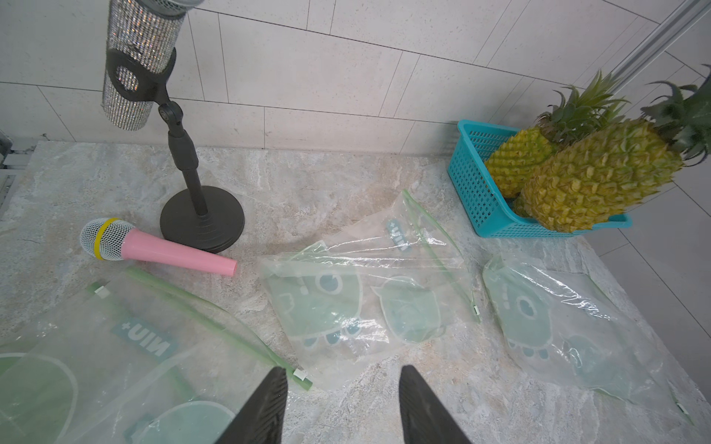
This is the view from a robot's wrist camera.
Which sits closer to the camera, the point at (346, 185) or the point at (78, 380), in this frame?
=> the point at (78, 380)
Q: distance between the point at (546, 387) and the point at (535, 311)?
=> ~122mm
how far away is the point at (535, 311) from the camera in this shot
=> ~461mm
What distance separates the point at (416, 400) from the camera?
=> ~73mm
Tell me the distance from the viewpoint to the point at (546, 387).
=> ~391mm
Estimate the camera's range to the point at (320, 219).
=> ~433mm
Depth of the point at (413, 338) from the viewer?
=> ~373mm
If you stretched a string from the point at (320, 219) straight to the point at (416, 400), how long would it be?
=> ~372mm
